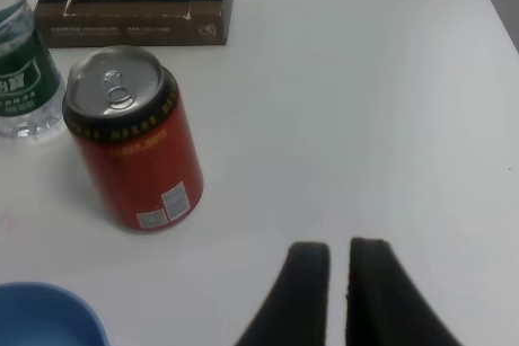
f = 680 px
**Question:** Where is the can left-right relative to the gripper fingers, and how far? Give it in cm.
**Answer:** left by 10.5 centimetres

